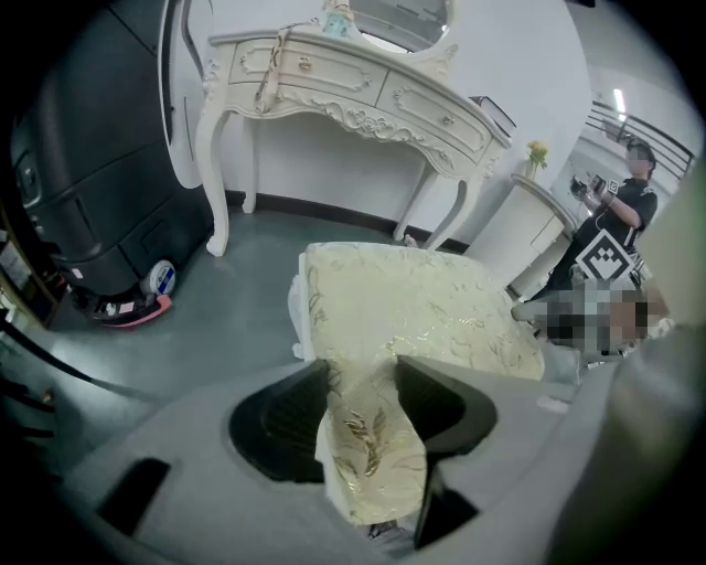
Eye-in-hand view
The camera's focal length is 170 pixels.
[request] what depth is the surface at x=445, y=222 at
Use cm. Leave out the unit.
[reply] 65.2
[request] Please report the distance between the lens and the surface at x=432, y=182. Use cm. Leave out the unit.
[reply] 79.4
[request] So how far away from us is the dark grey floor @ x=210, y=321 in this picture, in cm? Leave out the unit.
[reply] 42.9
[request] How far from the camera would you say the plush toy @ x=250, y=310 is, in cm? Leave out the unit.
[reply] Plush toy not visible
